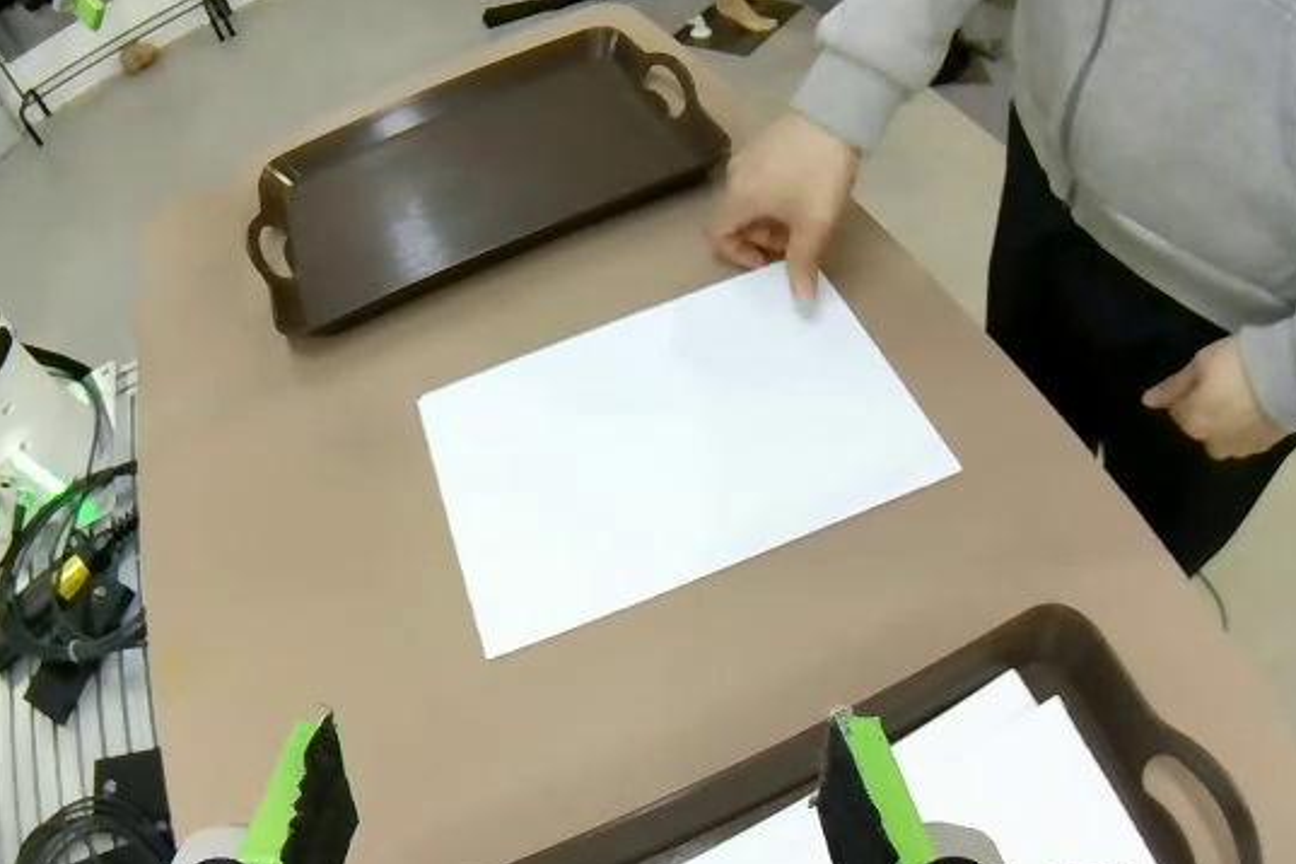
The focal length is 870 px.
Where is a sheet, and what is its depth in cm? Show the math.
Position in the image: (725, 423)
Edges: (452, 530), (884, 361)
Size in pixels = √((884 - 452)² + (530 - 361)²) = 464 px
Physical size ≈ 29.6 cm
Depth = focal length · physical size / size in pixels = 870 · 29.6 / 464 = 55.5 cm
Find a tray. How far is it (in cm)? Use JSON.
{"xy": [546, 141], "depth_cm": 74.5}
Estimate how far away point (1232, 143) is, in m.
0.387
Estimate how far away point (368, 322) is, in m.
0.665
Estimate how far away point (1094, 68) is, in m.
0.456
